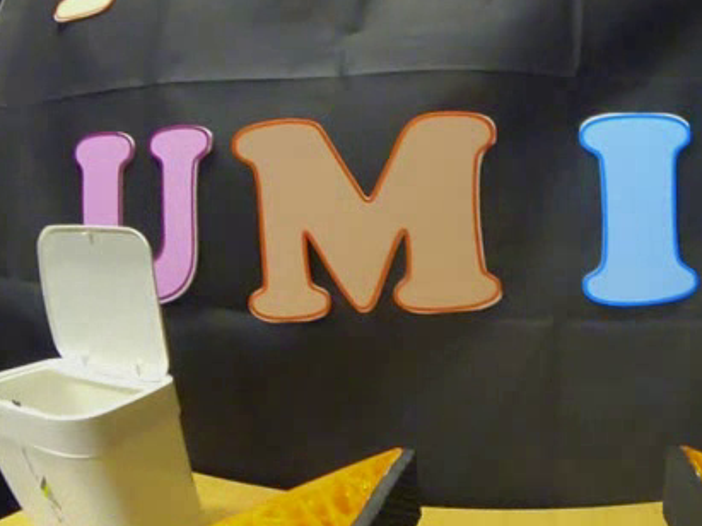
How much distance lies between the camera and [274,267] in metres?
0.811

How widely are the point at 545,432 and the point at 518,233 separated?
12.38 inches

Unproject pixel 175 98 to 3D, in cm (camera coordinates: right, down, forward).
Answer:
(-30.8, -29.4, 86.8)

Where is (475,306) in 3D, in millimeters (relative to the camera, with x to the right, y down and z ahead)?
(164, 65, 730)

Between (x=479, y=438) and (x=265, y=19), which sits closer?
(x=479, y=438)

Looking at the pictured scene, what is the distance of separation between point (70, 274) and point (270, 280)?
0.299 metres

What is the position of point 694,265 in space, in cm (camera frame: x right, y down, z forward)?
(45.0, 0.4, 64.5)

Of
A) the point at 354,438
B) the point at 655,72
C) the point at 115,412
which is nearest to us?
the point at 115,412

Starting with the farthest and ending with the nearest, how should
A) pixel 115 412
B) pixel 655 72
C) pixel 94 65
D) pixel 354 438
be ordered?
pixel 94 65, pixel 354 438, pixel 655 72, pixel 115 412

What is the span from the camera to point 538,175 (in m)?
0.703

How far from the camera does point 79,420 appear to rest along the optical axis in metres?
0.447

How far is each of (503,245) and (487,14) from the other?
378 millimetres

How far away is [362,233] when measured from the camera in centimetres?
77.0

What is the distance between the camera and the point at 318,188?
0.789 meters

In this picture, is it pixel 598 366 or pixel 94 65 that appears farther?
pixel 94 65

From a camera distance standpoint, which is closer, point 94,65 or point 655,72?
point 655,72

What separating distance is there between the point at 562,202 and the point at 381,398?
39.5 cm

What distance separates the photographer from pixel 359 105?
2.538ft

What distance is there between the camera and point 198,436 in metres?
0.862

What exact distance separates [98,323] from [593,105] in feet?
2.345

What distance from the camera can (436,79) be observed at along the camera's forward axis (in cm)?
73.9

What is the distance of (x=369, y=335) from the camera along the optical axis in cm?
77.3

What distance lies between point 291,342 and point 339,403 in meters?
0.119
